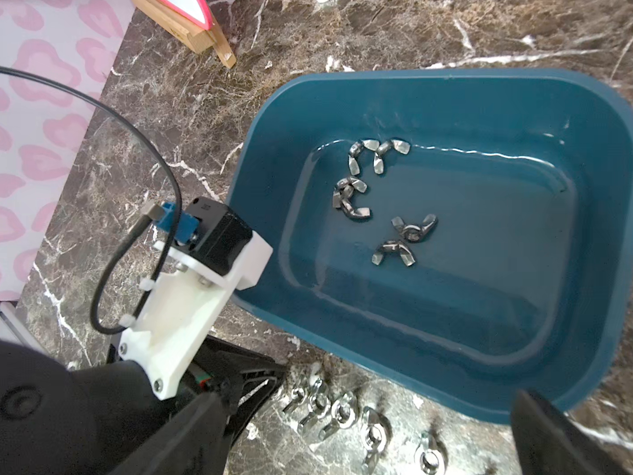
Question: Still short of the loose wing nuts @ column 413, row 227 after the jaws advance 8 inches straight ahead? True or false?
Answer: False.

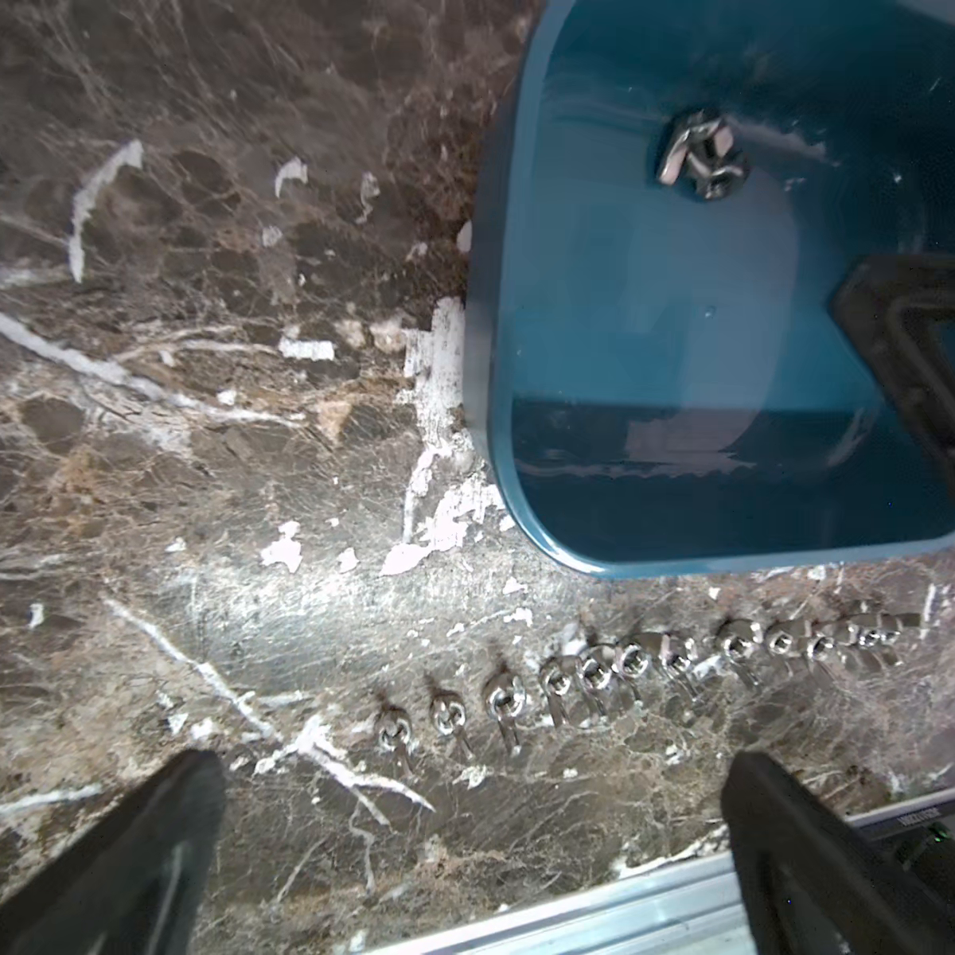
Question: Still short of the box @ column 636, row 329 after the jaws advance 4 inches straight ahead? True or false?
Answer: True.

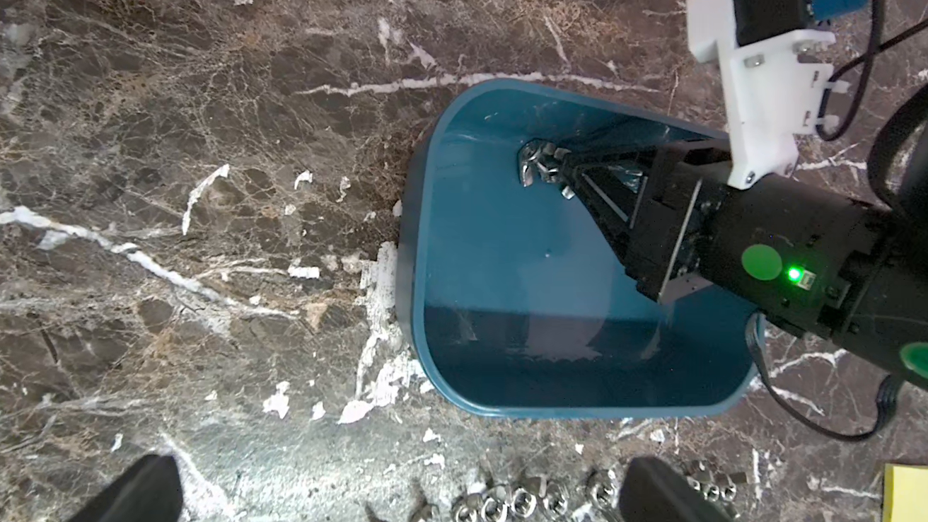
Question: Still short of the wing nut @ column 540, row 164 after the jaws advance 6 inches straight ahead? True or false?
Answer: True.

